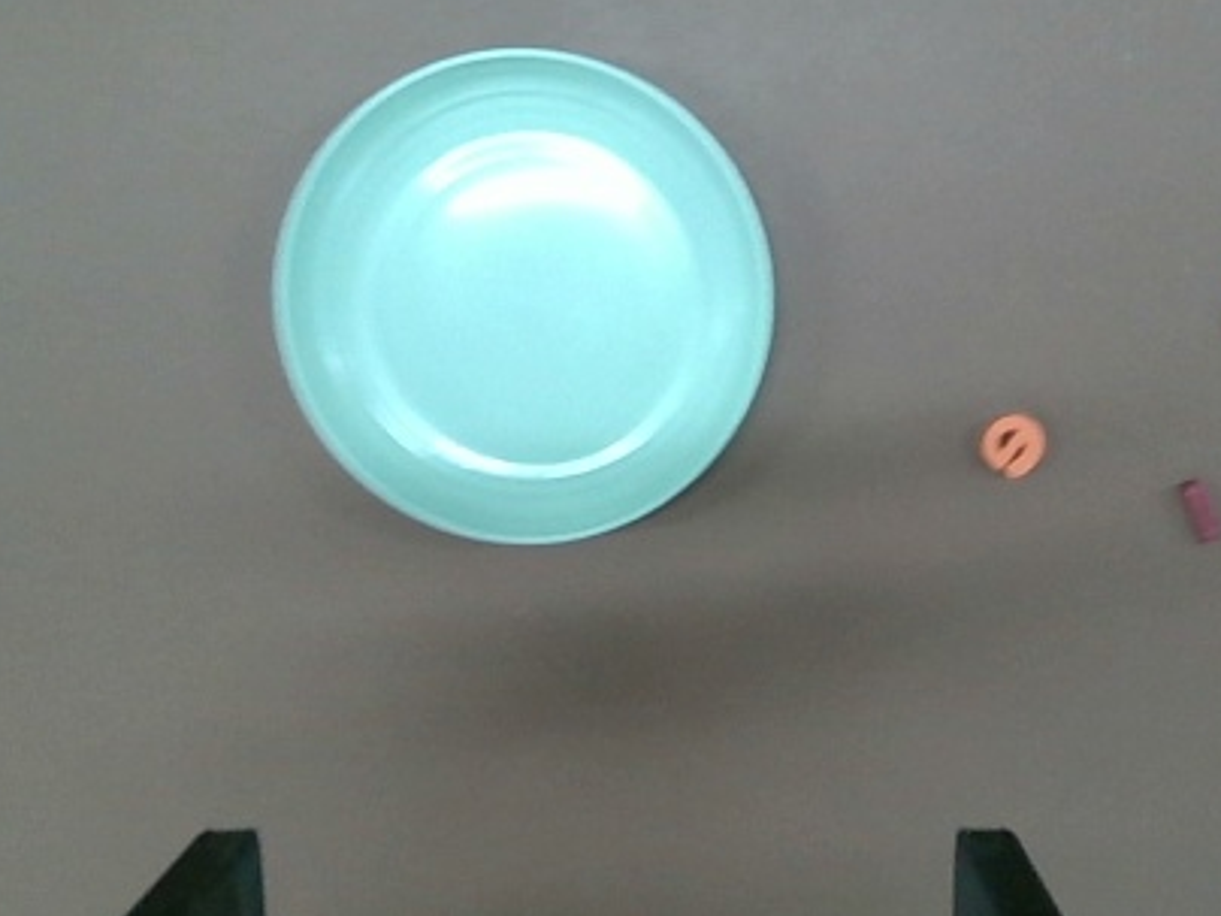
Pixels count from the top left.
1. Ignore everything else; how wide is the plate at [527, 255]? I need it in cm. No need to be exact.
The plate at [527, 255]: about 20 centimetres.
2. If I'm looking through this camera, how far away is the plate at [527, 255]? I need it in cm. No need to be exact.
The depth is 49 centimetres.
